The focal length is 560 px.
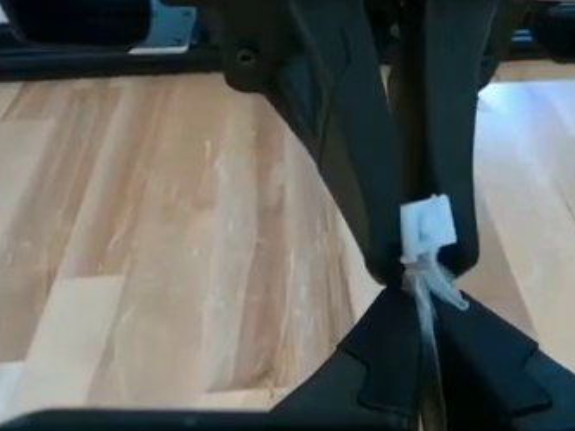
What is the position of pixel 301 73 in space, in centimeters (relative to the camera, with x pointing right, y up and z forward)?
(0.4, 3.6, 14.2)

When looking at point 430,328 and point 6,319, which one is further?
point 6,319

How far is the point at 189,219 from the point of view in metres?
0.362

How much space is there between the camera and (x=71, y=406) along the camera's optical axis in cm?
27.9

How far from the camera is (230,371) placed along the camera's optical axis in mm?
284

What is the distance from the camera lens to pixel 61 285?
33.2 cm

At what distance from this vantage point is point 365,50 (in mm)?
114

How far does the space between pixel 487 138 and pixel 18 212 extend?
327 millimetres

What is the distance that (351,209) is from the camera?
115 mm

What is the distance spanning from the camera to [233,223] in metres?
0.358

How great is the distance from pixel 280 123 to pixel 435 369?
36.3 cm

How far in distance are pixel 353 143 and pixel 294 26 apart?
0.091 ft

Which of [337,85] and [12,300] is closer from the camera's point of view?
[337,85]

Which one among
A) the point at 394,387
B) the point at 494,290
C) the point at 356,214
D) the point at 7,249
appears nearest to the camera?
the point at 394,387

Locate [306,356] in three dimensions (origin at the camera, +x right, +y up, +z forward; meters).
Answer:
(0.010, -0.072, 0.286)

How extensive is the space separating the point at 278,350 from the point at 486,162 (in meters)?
0.203

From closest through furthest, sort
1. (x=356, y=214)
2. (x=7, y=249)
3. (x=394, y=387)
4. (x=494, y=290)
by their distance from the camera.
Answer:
(x=394, y=387)
(x=356, y=214)
(x=494, y=290)
(x=7, y=249)

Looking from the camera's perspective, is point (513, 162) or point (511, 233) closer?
point (511, 233)

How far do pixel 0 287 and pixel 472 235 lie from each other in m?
0.304

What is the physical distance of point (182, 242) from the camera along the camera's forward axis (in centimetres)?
34.9

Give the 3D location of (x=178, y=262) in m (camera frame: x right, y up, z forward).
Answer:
(-0.063, -0.028, 0.338)

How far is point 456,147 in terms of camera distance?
0.362 feet

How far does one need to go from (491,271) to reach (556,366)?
0.266 metres
